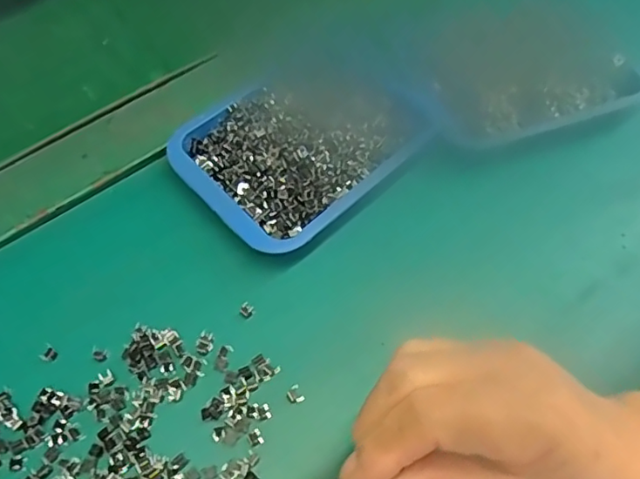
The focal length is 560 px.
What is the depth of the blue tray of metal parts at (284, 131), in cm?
36.8
